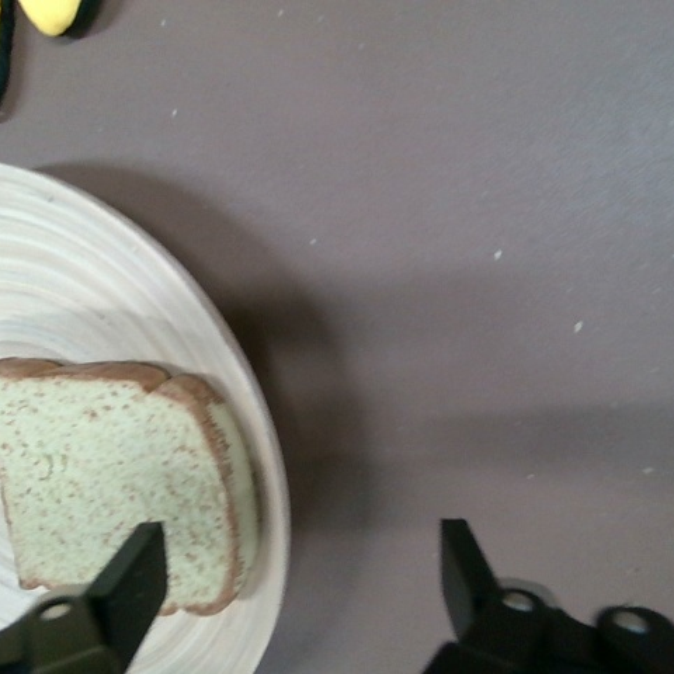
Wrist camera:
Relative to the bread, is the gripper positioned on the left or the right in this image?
right

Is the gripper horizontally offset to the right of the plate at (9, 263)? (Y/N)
Y

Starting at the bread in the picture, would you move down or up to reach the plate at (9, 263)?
up

